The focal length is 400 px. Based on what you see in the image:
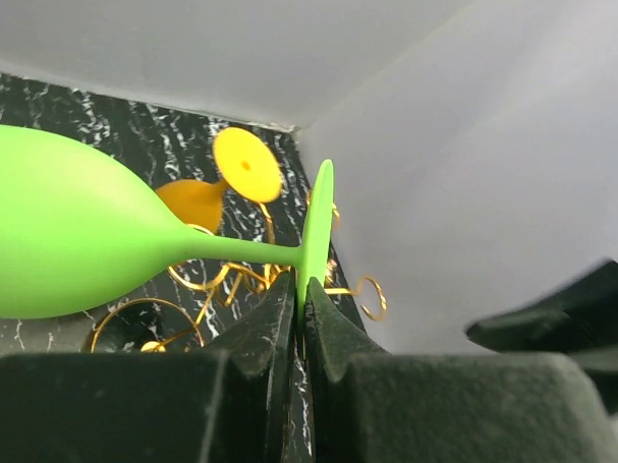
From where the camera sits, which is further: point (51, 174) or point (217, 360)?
point (51, 174)

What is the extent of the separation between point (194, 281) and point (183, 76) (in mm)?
371

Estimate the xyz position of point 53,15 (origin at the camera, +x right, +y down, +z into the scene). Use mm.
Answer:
(-339, -287, 521)

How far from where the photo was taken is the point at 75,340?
1.555ft

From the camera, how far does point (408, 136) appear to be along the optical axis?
880mm

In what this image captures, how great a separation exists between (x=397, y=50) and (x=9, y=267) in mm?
905

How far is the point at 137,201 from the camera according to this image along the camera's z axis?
149mm

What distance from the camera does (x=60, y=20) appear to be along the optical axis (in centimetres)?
53.0

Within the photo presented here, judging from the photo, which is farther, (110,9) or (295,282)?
(110,9)

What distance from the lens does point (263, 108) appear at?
2.972 ft

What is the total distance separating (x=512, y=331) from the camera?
0.923 feet

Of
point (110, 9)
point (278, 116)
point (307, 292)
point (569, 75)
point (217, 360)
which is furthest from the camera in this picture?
point (278, 116)

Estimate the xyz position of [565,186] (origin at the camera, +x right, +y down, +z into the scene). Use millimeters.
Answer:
(444, -78, 689)

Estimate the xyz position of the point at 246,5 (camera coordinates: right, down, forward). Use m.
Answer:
(-0.098, -0.356, 0.624)

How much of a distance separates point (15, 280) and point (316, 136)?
95.2 centimetres

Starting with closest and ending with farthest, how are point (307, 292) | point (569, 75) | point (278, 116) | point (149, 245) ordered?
1. point (307, 292)
2. point (149, 245)
3. point (569, 75)
4. point (278, 116)

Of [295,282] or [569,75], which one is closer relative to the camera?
[295,282]

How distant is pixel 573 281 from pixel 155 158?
61.7cm

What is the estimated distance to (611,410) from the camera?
0.829ft

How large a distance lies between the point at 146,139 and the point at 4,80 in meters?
0.204

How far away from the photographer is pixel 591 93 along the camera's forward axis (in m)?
0.666

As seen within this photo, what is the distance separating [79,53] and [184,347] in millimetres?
462

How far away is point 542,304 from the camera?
0.936 ft
